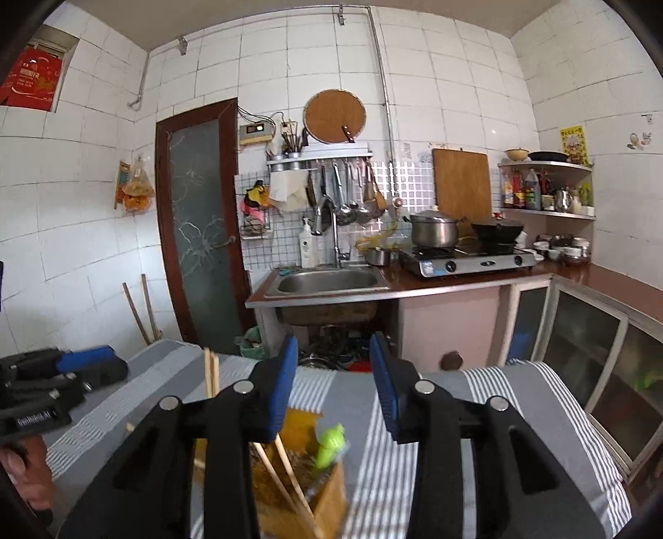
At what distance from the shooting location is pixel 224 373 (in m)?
0.501

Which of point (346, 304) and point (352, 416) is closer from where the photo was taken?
point (352, 416)

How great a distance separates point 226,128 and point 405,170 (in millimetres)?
1159

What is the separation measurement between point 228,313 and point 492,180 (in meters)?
2.050

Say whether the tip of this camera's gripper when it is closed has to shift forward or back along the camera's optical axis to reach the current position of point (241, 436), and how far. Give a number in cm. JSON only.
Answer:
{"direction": "back", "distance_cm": 7.0}

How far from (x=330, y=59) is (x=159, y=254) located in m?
1.784

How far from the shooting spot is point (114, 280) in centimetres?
122.7

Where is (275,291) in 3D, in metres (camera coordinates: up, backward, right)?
(-0.082, -1.091, -0.248)

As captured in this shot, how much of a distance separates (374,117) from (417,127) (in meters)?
0.280

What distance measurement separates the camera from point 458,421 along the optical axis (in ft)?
0.199

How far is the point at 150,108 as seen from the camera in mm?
1233

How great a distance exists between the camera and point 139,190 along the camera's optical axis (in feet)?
4.173

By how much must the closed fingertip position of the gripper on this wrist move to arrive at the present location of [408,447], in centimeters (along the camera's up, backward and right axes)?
(-22.2, -17.1, 11.2)

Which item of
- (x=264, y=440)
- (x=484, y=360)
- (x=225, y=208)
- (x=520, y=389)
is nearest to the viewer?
(x=264, y=440)

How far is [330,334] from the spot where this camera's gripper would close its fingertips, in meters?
1.441

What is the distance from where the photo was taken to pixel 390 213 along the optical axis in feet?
4.778

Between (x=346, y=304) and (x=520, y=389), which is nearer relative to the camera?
(x=520, y=389)

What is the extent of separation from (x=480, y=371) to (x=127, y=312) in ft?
6.342

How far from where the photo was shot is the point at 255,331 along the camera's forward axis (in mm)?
1519

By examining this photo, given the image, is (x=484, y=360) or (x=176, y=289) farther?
(x=176, y=289)

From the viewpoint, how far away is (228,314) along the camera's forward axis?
5.369 feet

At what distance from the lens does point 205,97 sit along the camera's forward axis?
1260mm

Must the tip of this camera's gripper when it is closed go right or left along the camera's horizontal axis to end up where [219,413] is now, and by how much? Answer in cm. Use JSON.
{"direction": "left", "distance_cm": 3.7}

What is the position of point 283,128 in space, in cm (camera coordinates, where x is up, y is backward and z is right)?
(85.6, -132.2, -29.1)

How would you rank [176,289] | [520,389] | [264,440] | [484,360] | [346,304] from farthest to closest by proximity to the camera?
[176,289], [484,360], [346,304], [520,389], [264,440]

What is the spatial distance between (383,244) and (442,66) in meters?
1.409

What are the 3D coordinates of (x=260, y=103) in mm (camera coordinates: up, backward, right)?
(1061, -1299, -451)
